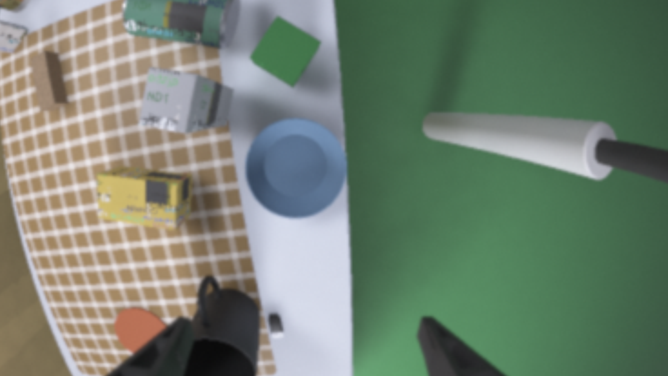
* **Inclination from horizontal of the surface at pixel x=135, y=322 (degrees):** 0°
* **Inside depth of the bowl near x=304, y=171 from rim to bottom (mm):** 28 millimetres
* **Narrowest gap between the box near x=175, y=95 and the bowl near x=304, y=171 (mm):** 39 millimetres
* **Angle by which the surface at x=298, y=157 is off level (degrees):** 0°
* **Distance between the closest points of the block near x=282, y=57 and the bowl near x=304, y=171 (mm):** 35 millimetres
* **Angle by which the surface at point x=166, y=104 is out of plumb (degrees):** 90°
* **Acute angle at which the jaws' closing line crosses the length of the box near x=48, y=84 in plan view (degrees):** 75°
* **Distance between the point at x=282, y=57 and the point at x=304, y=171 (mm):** 137 millimetres
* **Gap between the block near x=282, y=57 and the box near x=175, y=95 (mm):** 37 millimetres
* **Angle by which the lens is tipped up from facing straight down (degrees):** 14°
